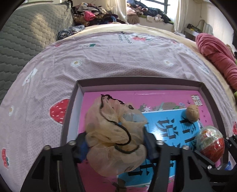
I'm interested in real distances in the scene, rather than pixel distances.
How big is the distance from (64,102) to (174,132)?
0.686 ft

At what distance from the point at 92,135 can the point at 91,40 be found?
42.8 centimetres

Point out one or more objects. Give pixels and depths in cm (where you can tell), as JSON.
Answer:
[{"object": "red blanket", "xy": [216, 56]}, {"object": "walnut", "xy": [192, 113], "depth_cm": 11.8}, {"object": "black cord", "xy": [129, 137]}, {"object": "shallow dark-rimmed box", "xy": [133, 79], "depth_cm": 16.2}, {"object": "grey quilted headboard", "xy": [22, 36]}]

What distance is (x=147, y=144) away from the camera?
79 millimetres

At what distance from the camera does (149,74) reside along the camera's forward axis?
191mm

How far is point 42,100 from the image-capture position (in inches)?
6.30

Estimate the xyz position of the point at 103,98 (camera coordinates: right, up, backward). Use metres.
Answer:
(-0.015, 0.003, -0.101)

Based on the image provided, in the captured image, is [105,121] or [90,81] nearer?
[105,121]

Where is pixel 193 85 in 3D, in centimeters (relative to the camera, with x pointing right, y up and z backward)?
(18.9, 4.0, -16.6)

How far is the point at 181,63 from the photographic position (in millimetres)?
238

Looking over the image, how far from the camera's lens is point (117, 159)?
0.074 meters

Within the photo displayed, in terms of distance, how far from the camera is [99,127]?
8.7 cm

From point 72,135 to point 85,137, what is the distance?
0.138ft

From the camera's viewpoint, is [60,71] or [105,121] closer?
[105,121]

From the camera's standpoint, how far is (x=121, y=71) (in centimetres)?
19.4

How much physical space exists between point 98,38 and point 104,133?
0.447 metres

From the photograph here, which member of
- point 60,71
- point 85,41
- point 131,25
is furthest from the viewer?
point 131,25

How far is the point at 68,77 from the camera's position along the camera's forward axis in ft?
0.645
